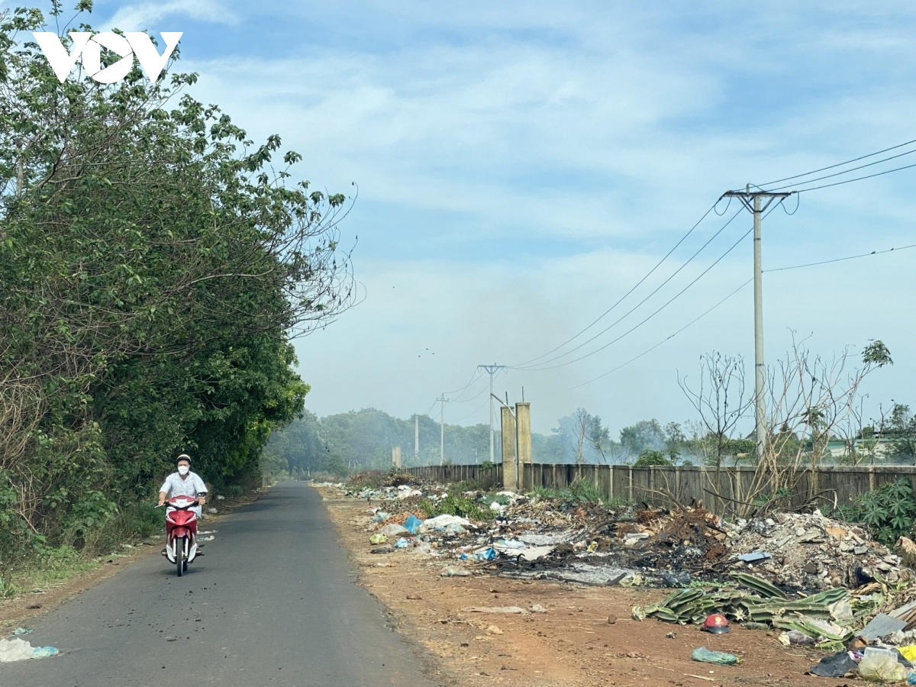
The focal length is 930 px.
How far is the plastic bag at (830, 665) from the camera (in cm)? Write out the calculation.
Endpoints: (810, 673), (853, 659)
True span: about 38.0 cm
Apparent span = sqrt((853 - 810)^2 + (673 - 659)^2) = 45 px
Distance = focal length * true span / apparent span = 930 * 38.0 / 45 = 785.3 cm
